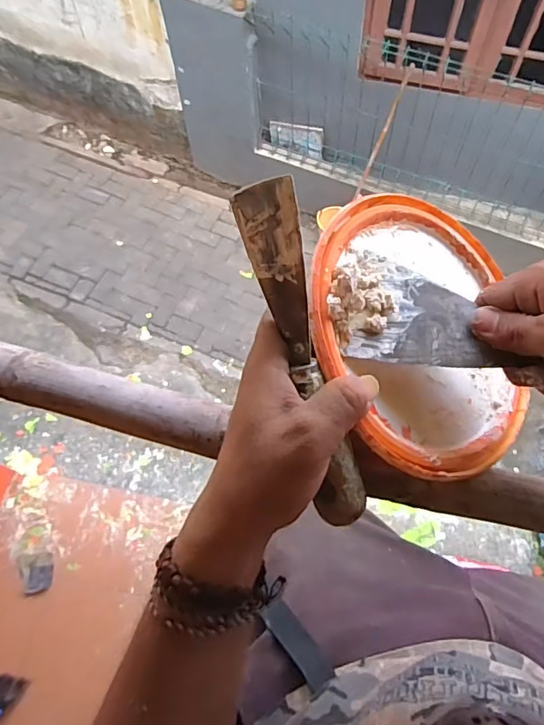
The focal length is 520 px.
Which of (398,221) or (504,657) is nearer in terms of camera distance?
(398,221)

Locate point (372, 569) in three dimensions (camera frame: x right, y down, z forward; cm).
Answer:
(10.5, 20.4, 53.5)

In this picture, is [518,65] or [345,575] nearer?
[345,575]

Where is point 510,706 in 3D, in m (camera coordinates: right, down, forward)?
(0.162, 0.228, 0.355)

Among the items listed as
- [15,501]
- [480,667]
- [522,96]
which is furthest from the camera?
[15,501]

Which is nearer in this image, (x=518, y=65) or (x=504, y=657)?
(x=504, y=657)

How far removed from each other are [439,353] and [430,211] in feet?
0.37

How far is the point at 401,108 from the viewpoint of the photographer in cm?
247.3

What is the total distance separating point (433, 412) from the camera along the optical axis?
11.85 inches

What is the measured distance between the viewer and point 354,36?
2.32m

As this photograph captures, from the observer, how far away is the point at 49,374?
1.083ft

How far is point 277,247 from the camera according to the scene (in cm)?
24.9

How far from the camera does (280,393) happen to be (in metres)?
0.25

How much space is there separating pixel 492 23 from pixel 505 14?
6.7cm

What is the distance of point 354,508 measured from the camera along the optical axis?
0.27 m

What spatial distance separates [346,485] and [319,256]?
0.396 feet

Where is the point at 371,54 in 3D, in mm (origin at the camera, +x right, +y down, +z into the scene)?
(501, -1556, 2393)

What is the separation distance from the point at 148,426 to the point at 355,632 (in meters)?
0.32

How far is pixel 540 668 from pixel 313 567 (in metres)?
0.22

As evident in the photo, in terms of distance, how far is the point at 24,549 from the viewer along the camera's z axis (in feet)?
8.24

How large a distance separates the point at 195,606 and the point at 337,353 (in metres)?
0.14

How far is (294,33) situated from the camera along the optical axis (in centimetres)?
238.6

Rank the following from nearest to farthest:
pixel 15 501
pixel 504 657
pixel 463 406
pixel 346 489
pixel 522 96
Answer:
pixel 346 489 → pixel 463 406 → pixel 504 657 → pixel 522 96 → pixel 15 501
